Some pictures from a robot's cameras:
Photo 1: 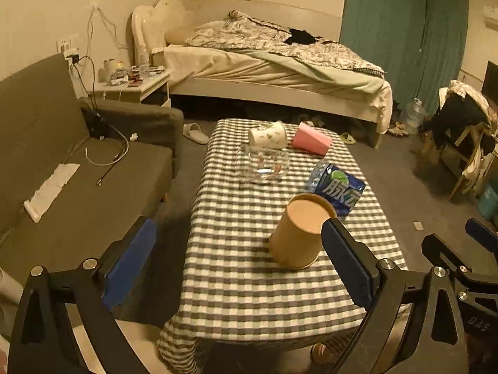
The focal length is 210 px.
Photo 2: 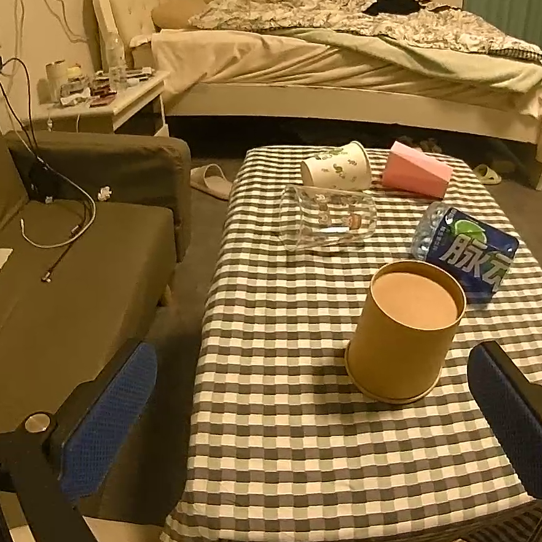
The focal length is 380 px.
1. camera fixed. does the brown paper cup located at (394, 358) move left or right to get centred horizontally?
left
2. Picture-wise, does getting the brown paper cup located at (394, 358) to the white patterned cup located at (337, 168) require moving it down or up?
up
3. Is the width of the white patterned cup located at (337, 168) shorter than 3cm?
no
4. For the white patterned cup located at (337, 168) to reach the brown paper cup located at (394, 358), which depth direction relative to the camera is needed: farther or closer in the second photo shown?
closer
